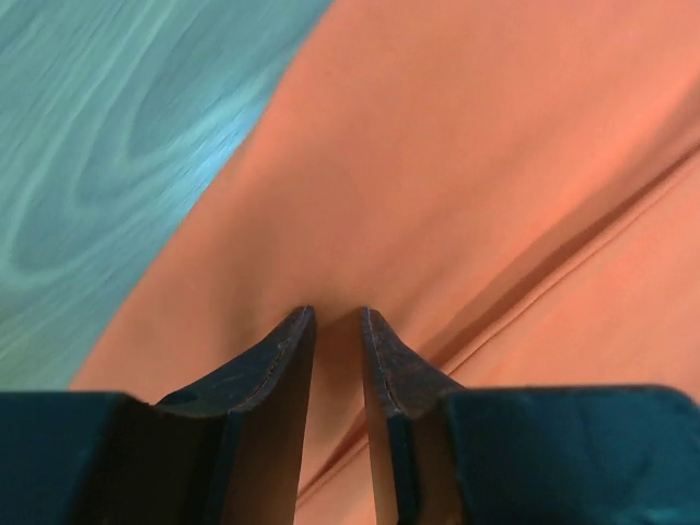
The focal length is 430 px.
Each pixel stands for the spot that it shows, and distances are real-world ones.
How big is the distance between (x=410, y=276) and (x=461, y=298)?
0.020 meters

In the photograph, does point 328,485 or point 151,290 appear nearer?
point 151,290

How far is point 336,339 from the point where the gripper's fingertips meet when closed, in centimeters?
0.9

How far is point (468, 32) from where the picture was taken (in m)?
0.122

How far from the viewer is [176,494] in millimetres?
49

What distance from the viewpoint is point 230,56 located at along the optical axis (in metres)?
0.123

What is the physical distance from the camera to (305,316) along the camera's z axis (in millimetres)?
131

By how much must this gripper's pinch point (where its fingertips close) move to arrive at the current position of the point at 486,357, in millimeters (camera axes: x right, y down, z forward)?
(55, 17, 9)

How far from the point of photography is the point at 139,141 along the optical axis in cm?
12.9

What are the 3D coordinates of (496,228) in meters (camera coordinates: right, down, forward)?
(0.047, -0.013, 0.142)

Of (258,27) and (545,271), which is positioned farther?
(545,271)

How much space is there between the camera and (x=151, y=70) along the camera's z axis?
12.3 cm

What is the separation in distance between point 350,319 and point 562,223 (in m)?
0.079

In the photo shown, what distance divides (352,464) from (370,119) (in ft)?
0.424

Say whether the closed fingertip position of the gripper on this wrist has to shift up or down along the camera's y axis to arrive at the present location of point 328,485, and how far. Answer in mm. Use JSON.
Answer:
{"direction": "down", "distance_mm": 69}

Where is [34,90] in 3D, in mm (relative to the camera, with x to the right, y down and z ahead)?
(-93, -52, 123)

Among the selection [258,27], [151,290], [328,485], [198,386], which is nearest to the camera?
[198,386]

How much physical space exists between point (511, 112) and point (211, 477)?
0.409ft

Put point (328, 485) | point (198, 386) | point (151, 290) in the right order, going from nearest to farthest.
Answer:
point (198, 386), point (151, 290), point (328, 485)

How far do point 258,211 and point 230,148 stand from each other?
0.83 inches

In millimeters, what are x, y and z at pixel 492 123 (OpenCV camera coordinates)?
(43, -45, 130)

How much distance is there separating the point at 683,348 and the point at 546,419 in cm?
17.1

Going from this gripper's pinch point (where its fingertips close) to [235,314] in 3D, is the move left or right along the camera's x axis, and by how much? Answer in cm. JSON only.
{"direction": "left", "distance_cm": 3.5}

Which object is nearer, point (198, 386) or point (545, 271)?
point (198, 386)

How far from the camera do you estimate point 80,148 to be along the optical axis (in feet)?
0.423

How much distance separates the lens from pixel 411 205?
13.9 centimetres

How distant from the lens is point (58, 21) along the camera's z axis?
0.117m
